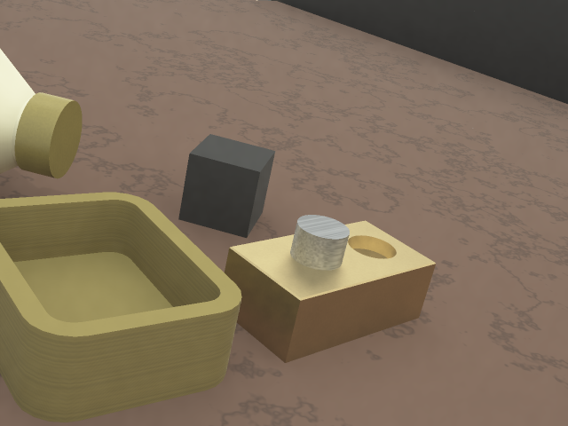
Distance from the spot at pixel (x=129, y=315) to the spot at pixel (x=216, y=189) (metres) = 0.122
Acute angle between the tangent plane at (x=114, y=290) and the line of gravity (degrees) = 90
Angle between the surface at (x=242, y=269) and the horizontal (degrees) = 90
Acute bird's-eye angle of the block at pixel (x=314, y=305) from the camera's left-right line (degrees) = 41
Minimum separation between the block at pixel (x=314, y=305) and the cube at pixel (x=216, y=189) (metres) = 0.039
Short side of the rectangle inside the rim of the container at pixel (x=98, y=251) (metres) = 0.052
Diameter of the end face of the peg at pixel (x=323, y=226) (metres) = 0.018
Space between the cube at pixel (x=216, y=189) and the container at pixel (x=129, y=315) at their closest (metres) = 0.047
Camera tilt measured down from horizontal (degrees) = 23
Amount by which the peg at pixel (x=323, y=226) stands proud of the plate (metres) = 0.012
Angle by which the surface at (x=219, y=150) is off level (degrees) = 0
